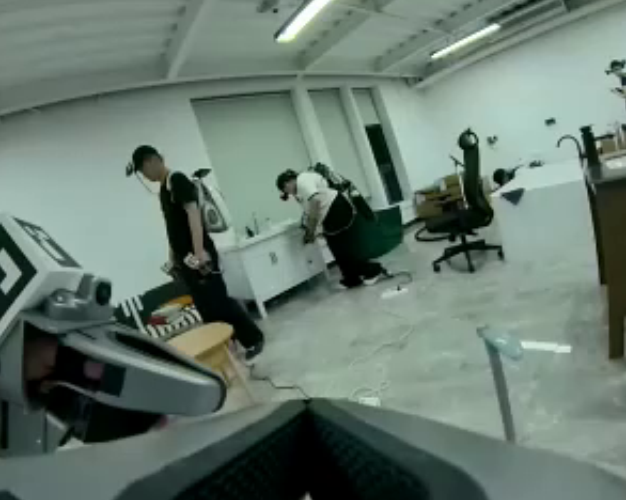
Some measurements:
i need the depth for point x=236, y=50
A rough figure will do.
about 3.4 metres
i need the depth for point x=451, y=298
A rough figure will do.
about 2.2 metres
i need the depth for point x=67, y=206
A rough figure will do.
about 2.6 metres
i need the depth for point x=505, y=110
A rough figure will do.
about 4.9 metres
